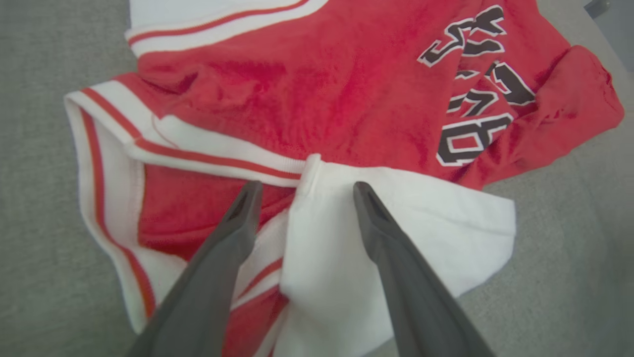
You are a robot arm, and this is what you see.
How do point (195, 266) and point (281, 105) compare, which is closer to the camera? point (195, 266)
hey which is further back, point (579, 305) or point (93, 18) point (579, 305)
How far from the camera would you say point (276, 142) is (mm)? 112
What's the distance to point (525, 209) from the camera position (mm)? 161
